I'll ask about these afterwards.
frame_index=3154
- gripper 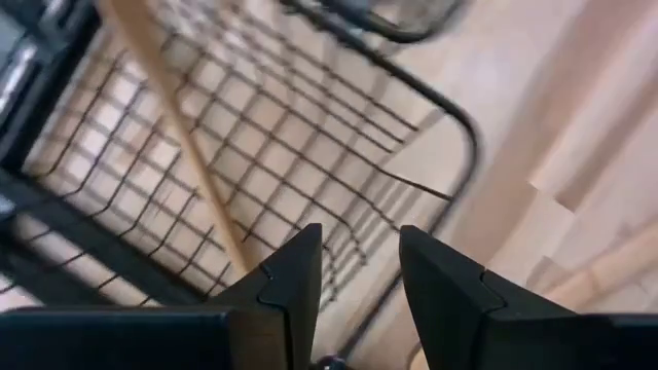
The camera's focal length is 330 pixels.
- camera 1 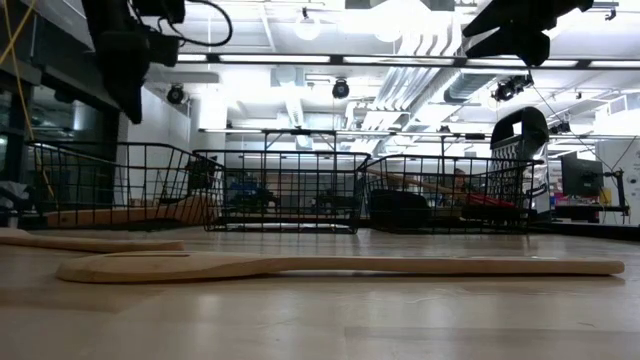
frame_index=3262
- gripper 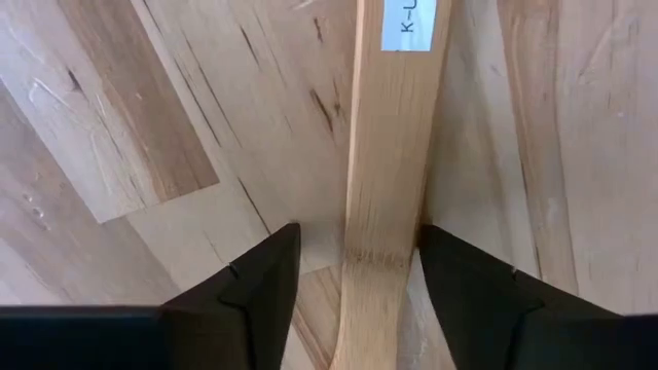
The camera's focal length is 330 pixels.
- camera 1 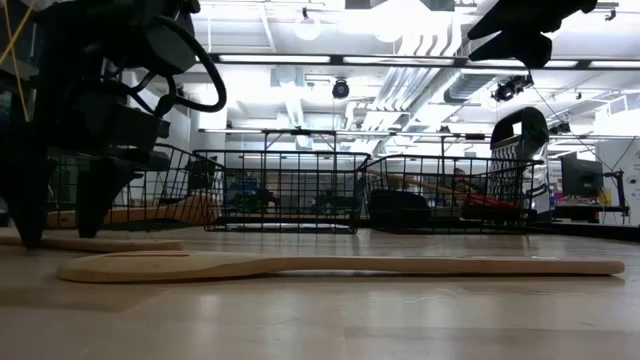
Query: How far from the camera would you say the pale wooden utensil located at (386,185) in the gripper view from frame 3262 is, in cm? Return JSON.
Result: {"result_cm": 9.2}
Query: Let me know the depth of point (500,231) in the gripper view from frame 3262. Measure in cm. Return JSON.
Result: {"result_cm": 9.9}
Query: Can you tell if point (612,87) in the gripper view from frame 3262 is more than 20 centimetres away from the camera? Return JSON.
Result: {"result": false}
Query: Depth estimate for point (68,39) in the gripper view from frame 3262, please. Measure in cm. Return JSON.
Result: {"result_cm": 7.7}
